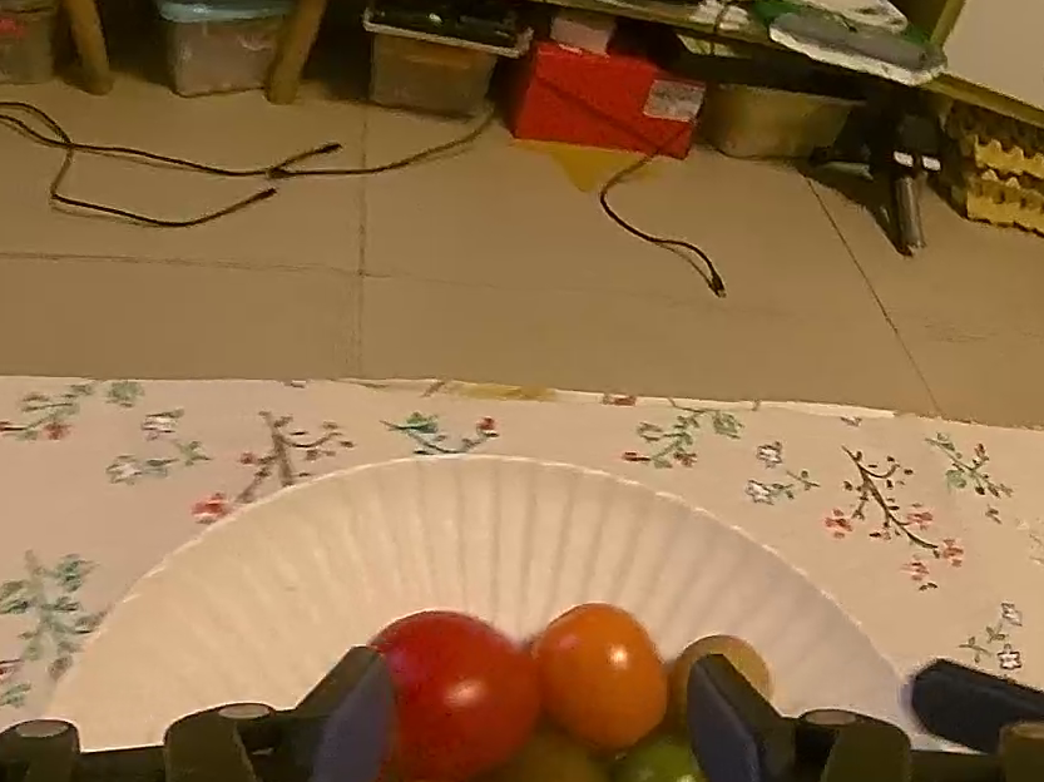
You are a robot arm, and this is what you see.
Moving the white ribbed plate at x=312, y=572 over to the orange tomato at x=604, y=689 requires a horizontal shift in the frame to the right.
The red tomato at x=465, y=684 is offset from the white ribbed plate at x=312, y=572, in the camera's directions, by 3.7 cm right, 2.0 cm down and 2.4 cm back.
